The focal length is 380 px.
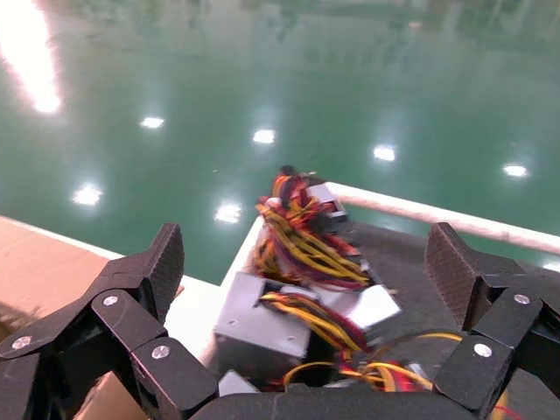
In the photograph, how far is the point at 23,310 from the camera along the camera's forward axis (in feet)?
1.41

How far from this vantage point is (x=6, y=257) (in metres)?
0.49

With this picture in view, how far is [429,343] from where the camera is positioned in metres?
0.45

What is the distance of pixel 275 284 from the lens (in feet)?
1.18

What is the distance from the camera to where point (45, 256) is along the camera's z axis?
50.1 centimetres
